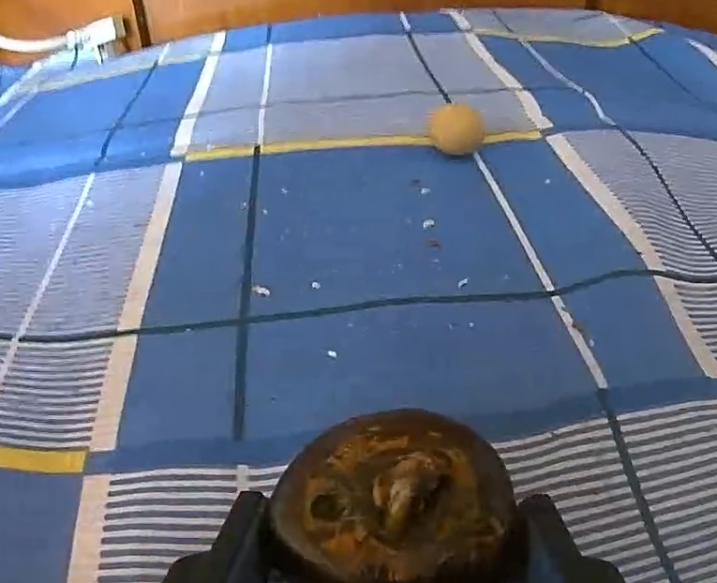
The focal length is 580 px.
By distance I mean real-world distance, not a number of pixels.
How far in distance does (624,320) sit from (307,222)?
113 mm

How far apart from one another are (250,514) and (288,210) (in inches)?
5.27

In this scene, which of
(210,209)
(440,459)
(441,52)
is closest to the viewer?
(440,459)

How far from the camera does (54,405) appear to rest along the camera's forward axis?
5.71 inches

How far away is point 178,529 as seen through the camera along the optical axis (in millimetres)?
117

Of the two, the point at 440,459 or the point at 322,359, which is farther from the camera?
the point at 322,359

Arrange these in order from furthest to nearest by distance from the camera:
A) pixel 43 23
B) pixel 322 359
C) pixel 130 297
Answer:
pixel 43 23, pixel 130 297, pixel 322 359

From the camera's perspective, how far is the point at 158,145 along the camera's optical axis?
261mm

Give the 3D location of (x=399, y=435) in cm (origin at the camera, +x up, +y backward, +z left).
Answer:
(-2.8, -10.8, -0.8)

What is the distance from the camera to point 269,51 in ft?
1.17

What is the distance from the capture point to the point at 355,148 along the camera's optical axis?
0.25 metres

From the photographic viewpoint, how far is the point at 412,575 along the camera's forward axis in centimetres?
8.8

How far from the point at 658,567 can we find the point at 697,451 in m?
0.04

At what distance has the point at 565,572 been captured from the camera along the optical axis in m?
0.08

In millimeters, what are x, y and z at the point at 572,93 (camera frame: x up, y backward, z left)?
(114, -295, -117)

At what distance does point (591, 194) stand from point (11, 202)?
25.5cm

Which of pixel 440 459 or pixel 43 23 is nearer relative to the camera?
pixel 440 459

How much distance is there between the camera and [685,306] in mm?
167

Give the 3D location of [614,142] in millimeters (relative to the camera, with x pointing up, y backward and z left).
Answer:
(75, -252, -121)

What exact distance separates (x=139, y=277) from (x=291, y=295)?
0.184 feet

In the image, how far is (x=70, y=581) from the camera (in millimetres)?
105

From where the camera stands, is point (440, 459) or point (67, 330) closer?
point (440, 459)

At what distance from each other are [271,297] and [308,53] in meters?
0.23
